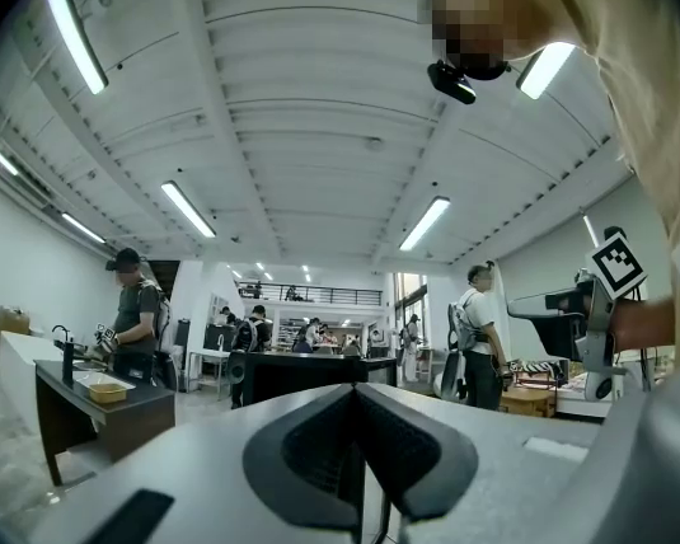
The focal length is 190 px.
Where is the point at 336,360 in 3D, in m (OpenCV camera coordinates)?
(-0.015, 0.291, 0.595)

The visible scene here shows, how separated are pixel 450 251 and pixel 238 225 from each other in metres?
4.008

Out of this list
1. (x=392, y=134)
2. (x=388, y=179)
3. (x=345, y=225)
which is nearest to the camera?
(x=392, y=134)

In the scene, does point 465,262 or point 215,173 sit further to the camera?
point 465,262

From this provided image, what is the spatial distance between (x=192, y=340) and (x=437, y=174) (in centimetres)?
472.5

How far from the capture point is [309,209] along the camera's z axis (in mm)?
2703

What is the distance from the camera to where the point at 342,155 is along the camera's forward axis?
1.859m

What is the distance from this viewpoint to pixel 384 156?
1.826 meters

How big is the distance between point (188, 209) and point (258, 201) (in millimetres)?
918

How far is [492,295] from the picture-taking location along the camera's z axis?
9.210 ft

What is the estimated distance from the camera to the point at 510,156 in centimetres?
147.4

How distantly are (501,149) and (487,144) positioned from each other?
19.0 cm

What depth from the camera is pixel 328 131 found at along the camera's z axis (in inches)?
63.14

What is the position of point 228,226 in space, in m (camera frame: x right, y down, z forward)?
(-1.948, -0.801, 3.108)

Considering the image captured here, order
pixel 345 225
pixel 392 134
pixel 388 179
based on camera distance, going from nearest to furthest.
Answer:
pixel 392 134
pixel 388 179
pixel 345 225

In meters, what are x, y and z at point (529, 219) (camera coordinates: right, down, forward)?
(2.753, -0.838, 2.047)

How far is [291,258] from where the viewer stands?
3.908 m

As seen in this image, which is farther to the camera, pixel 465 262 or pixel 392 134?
pixel 465 262

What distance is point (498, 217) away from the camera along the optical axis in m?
2.411

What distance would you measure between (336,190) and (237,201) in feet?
4.700

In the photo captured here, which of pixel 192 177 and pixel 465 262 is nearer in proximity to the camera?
pixel 192 177

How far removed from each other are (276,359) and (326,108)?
73.78 inches

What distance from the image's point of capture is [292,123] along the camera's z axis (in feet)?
5.035
